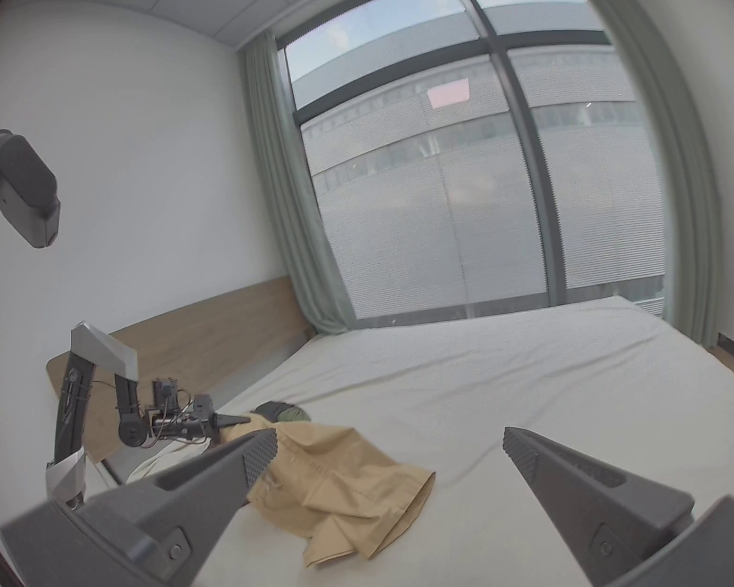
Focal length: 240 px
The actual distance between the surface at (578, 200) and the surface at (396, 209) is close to 1.042 m.
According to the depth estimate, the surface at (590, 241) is 0.982 m from the camera.
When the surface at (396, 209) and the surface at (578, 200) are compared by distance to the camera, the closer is the surface at (578, 200).
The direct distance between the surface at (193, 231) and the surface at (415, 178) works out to 1.279 m.
